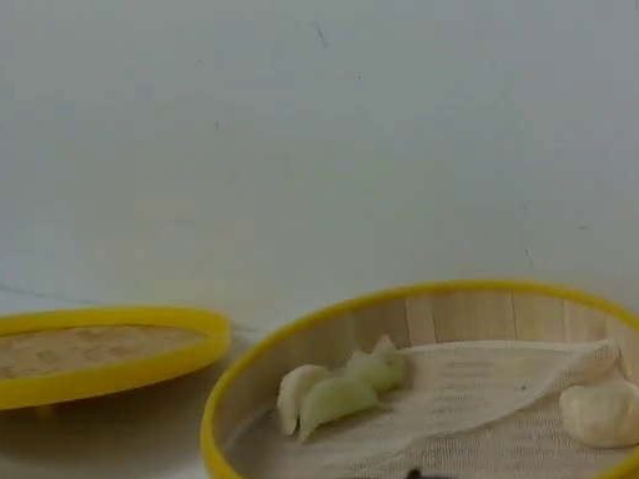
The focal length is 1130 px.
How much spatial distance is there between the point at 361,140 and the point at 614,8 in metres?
0.195

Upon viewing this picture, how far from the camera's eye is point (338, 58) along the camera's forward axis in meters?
0.726

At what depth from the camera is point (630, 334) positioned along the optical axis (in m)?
0.651

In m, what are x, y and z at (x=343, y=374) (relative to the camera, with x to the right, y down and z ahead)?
(0.015, 0.083, 0.688)

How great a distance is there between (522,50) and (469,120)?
0.058 meters

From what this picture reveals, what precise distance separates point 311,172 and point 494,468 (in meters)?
0.267

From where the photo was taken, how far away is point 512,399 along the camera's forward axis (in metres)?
0.661

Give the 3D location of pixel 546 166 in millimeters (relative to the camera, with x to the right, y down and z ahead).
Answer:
(136, -44, 674)

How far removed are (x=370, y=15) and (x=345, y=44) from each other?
0.027 m

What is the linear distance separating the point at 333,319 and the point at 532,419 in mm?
149

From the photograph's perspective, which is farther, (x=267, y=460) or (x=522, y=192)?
(x=522, y=192)

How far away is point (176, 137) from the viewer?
837mm

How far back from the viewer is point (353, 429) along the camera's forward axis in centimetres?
66.0

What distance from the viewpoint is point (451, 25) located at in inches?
26.47

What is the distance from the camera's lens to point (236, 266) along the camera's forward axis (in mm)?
857

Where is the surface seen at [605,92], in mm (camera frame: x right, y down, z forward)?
(161, -83, 634)

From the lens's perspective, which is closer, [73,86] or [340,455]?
[340,455]

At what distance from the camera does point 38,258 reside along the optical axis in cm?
99.5

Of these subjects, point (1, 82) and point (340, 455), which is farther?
point (1, 82)

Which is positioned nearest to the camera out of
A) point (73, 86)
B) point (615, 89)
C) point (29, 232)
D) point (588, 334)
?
point (615, 89)

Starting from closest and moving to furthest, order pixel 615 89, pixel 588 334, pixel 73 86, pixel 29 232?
pixel 615 89
pixel 588 334
pixel 73 86
pixel 29 232

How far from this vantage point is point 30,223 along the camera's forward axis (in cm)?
97.8

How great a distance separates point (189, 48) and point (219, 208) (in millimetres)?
122
